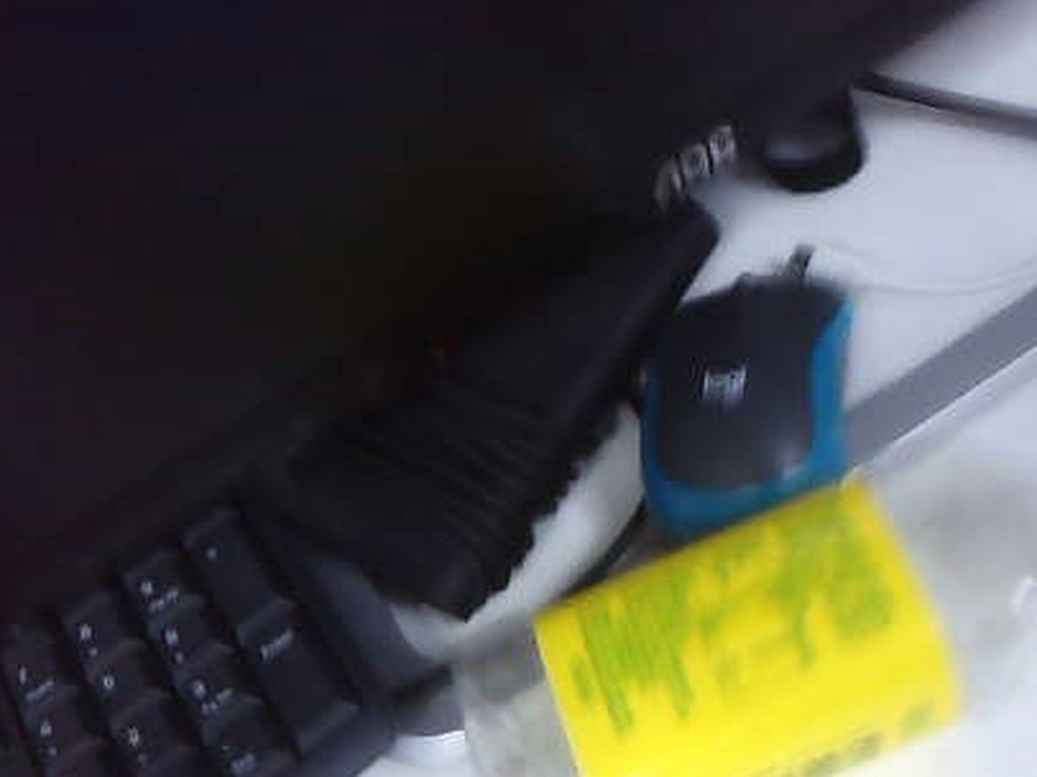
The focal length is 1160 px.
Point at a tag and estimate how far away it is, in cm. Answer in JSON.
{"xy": [775, 653], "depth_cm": 24.6}
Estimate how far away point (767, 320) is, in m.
0.310
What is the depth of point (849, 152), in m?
0.374
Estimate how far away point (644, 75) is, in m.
0.243
